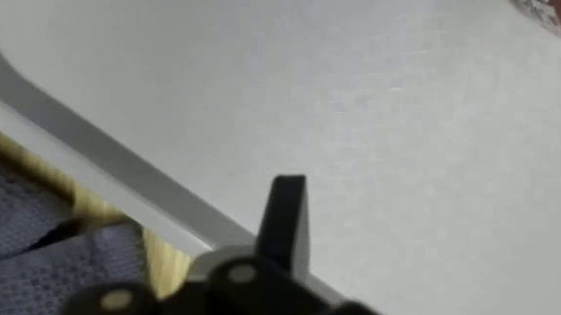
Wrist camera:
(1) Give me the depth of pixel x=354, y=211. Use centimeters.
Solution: 34.5 cm.
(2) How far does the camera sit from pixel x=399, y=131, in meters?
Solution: 0.329 m.
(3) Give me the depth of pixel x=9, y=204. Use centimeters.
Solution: 33.0 cm.
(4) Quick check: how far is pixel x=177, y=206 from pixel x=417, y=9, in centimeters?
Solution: 14.2 cm.
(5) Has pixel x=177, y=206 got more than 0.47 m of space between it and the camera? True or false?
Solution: False.
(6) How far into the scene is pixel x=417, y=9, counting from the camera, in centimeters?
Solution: 30.7 cm.
